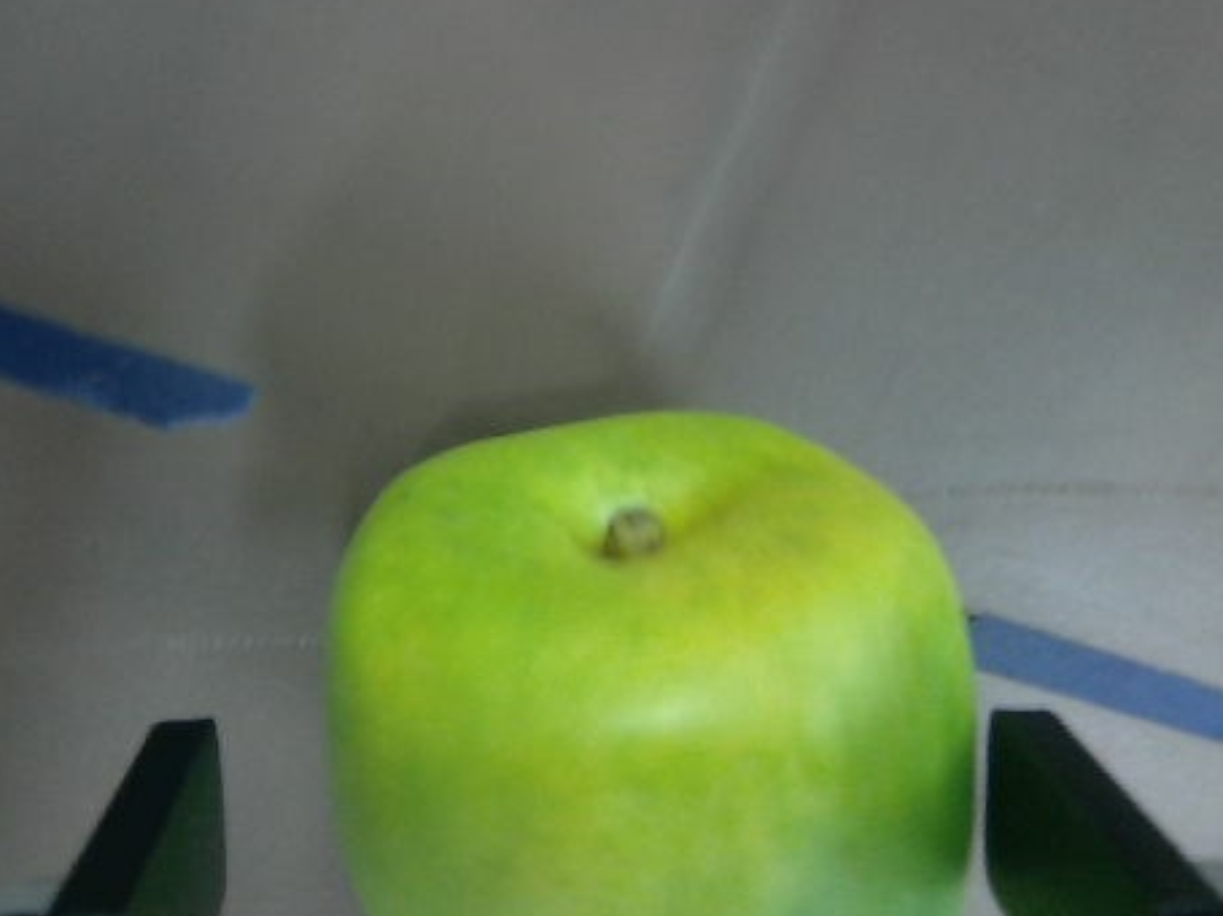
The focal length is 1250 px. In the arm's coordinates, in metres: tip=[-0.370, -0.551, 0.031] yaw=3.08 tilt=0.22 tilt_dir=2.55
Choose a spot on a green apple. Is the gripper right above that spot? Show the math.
Green apple: pixel (655, 677)
Spot straight below the gripper: (594, 741)
Gap right in the image ≈ 0.001 m
Gap up in the image ≈ 0.022 m
Image right, in the arm's axes = (cos(yaw), sin(yaw)) = (cos(3.08), sin(3.08)) = (-0.998, 0.062)
Image up, in the arm's axes = (-sin(yaw), cos(yaw)) = (-0.062, -0.998)
Move = gap right × image right + gap up × image up = 0.001 × (-0.998, 0.062) + 0.022 × (-0.062, -0.998) = (-0.002, -0.022) m
Goal = tip + move = (-0.370, -0.551) + (-0.002, -0.022) = (-0.372, -0.573) m
Distance to move = √((-0.002)² + (-0.022)²) = 0.022 m
Lined up (within 0.02 m)? 0.022 ≥ 0.02, so no
